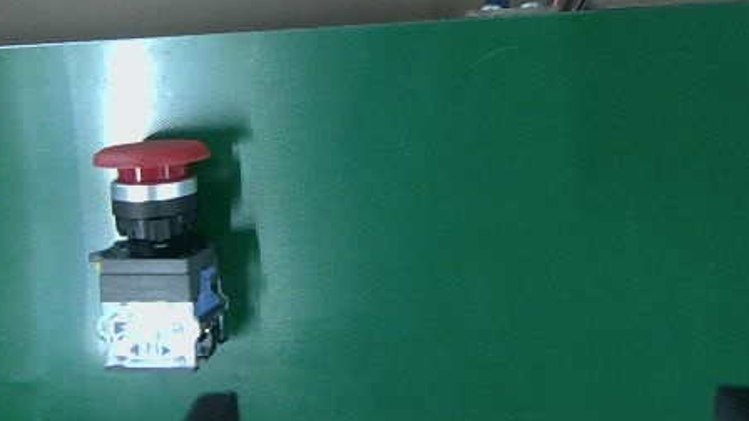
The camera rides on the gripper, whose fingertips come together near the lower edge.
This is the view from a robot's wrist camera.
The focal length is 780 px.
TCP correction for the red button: Left: 10.6 centimetres and up: 3.3 centimetres
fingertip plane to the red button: 12.1 centimetres
